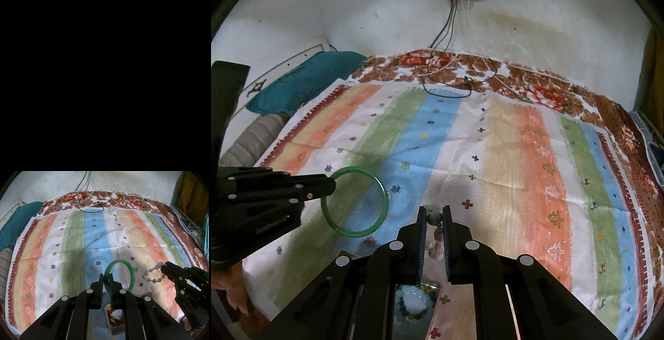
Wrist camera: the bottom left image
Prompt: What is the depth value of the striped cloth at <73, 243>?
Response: 34.4 centimeters

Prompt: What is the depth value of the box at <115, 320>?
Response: 19.5 centimeters

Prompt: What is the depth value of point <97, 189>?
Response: 63.0 centimeters

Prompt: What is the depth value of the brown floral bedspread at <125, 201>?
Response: 63.8 centimeters

